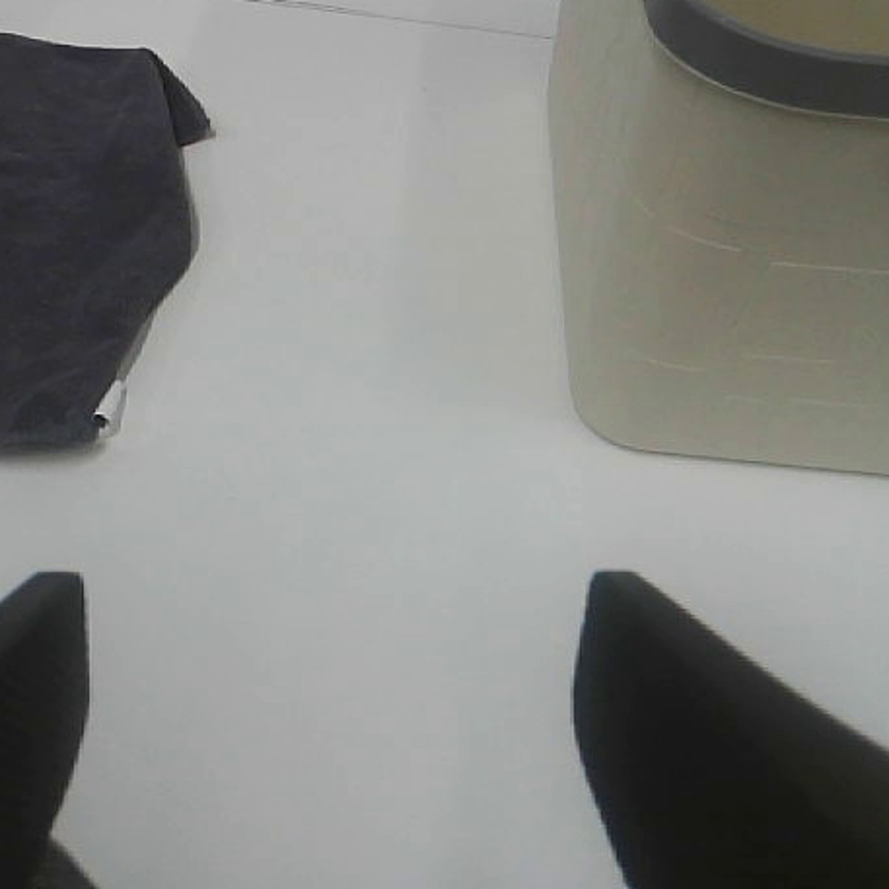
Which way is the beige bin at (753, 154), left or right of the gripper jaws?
Easy: right.
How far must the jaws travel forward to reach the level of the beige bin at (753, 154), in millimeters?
Roughly 217 mm.
